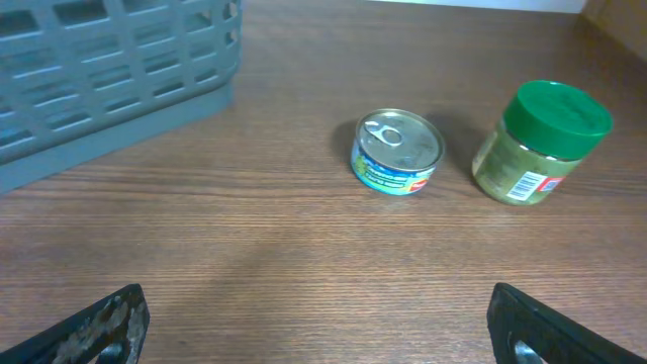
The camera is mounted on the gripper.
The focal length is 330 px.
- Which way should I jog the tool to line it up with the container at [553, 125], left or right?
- right
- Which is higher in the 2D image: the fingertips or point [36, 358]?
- the fingertips
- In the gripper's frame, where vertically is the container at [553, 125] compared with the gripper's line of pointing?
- up by 1.2 centimeters
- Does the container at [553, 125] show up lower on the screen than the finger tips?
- no
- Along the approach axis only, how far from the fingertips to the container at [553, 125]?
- 15.0 centimeters
